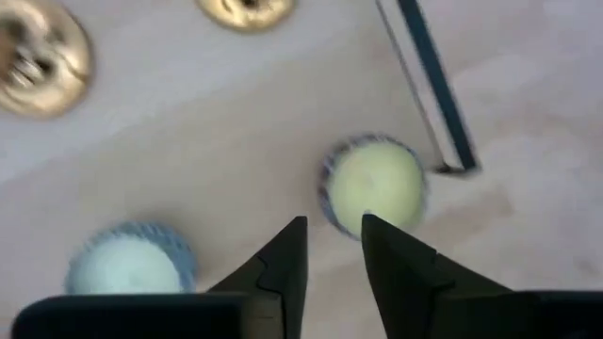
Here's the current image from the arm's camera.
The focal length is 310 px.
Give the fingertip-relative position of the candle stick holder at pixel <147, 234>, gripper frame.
9 centimeters left, 3 centimeters down and 4 centimeters forward in the hand's frame.
